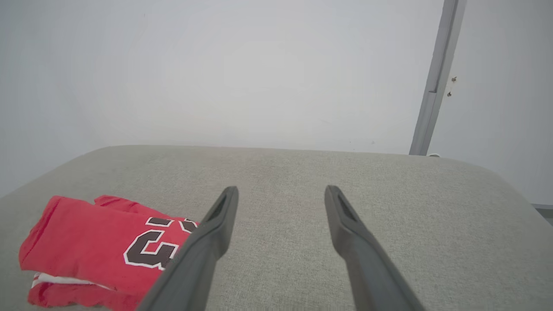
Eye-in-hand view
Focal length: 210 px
Q: The point at x=386, y=197 — depth? Measure in cm. No need to be exact.
A: 33 centimeters
Q: Along the viewing direction, how far away is the point at x=494, y=35? Measure in cm. No need to be exact.
A: 50 centimeters
Q: What depth would a depth sensor at the camera report for the point at x=281, y=93? Measure in cm. No need to be exact.
A: 63 centimeters
Q: Find the distance between the point at x=376, y=42 and the camera. Measure in cm. No need to be exact.
A: 52 centimeters
Q: If you stretched a string from the point at x=386, y=197 straight to the point at x=281, y=93, how long would it be? Measure in cm. No need to be exact.
A: 42 centimeters
